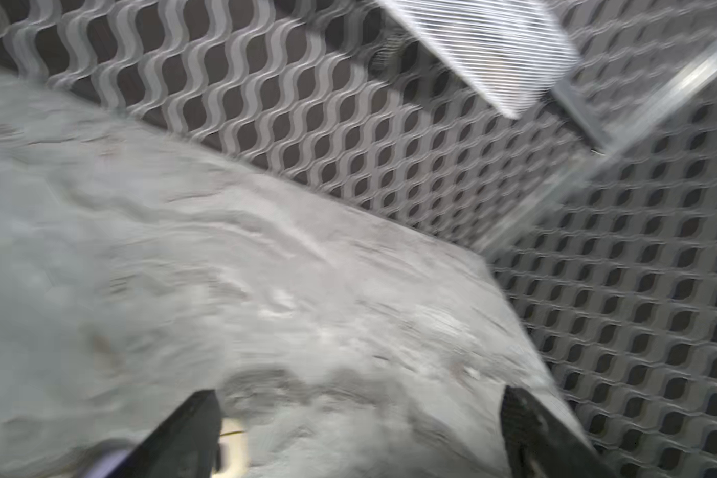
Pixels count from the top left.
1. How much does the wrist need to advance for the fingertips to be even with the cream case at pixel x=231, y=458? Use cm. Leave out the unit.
9.8
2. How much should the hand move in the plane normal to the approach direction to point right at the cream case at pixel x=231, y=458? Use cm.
left by 10.1, down by 19.0
